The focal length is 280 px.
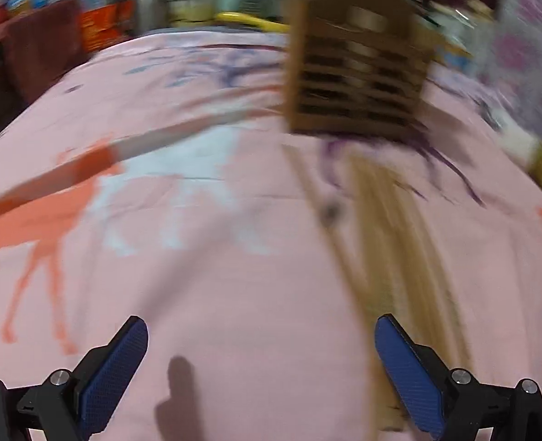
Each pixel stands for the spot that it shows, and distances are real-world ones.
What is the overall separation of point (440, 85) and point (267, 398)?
0.638 m

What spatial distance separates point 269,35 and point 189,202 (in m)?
0.513

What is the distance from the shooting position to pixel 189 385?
0.115 m

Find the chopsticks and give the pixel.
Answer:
(398, 257)

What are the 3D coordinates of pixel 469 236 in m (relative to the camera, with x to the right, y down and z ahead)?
(0.169, 0.011, 0.195)

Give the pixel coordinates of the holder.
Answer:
(356, 68)

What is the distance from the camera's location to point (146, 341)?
4.04 inches

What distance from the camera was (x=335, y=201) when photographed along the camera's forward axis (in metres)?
0.208

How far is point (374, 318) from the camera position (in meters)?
0.147

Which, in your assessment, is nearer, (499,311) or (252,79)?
(499,311)

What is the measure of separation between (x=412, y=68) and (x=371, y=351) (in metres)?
0.241

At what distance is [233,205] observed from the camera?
0.196m

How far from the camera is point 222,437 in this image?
0.328 ft

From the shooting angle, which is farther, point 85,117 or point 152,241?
point 85,117

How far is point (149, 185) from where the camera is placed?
0.670 feet

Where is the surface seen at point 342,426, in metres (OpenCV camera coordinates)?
(0.036, 0.099, 0.107)

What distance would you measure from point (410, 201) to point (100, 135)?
0.995ft

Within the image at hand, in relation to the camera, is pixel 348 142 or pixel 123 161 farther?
pixel 348 142

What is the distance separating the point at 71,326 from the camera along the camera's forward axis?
124 mm
